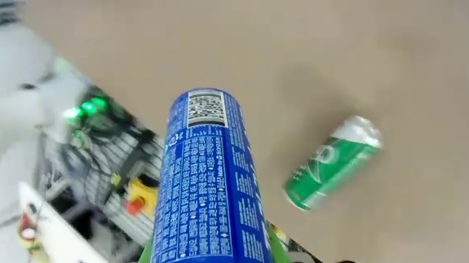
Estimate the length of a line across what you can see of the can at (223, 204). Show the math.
Physical span ≈ 5.5 cm
Opposite edges: (157, 204), (261, 204)
Span in pixels = 261 − 157 = 104 px
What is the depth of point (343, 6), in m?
0.29
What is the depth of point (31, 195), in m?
0.92
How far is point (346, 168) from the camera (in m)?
0.33
